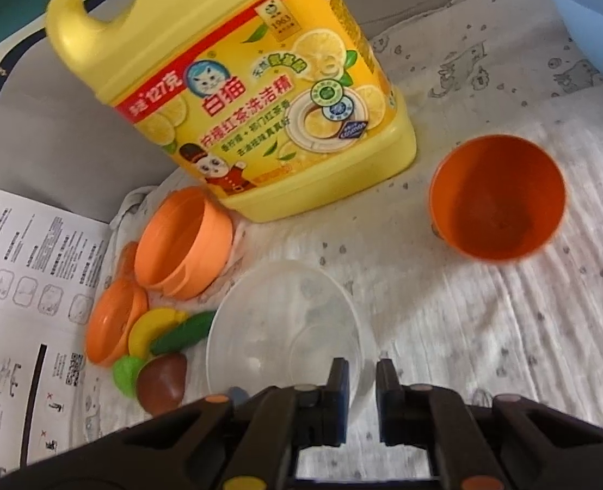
> pixel (81, 109) vs pixel (566, 345), which is further away
pixel (81, 109)
> pixel (558, 298) vs pixel (130, 279), which is further away
pixel (130, 279)
> pixel (97, 214) vs pixel (506, 72), which is further away
pixel (97, 214)
> Estimate the camera's range to pixel (47, 334). I need it in metres. Leave out the unit.
0.449
> How far is pixel (558, 298) located from pixel (130, 279)? I need it in metres. Leave out the unit.
0.356
> I want to know how far pixel (97, 214) is from pixel (506, 72). I need it in metres. Leave out the unit.
0.570
